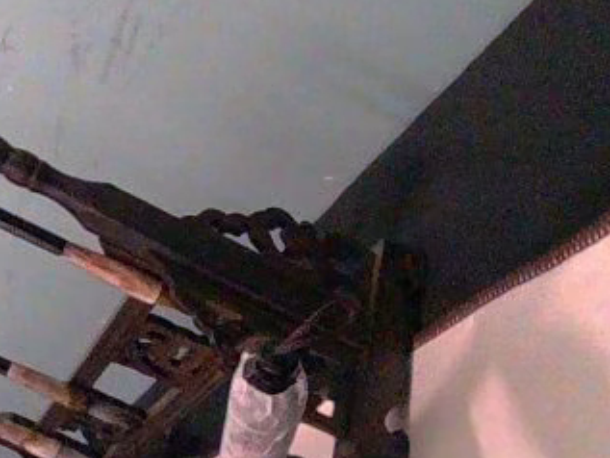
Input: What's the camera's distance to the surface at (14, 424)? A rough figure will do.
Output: 16 in.
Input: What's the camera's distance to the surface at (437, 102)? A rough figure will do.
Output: 16 in.
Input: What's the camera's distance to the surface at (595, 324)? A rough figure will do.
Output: 9 in.
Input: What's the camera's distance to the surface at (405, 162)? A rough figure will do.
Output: 16 in.
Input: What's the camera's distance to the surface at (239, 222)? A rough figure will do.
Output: 11 in.
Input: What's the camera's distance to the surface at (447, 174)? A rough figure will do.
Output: 14 in.
